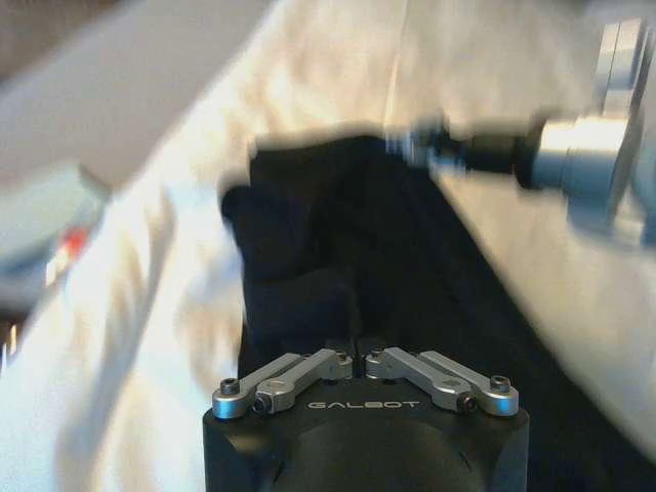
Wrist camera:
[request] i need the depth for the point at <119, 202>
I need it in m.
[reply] Approximately 0.472 m.
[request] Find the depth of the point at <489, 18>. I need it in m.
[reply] Approximately 1.090 m.
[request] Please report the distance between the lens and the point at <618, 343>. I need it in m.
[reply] Approximately 0.459 m.
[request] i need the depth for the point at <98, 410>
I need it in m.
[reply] Approximately 0.331 m.
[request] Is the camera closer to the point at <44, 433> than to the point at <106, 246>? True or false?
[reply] True.
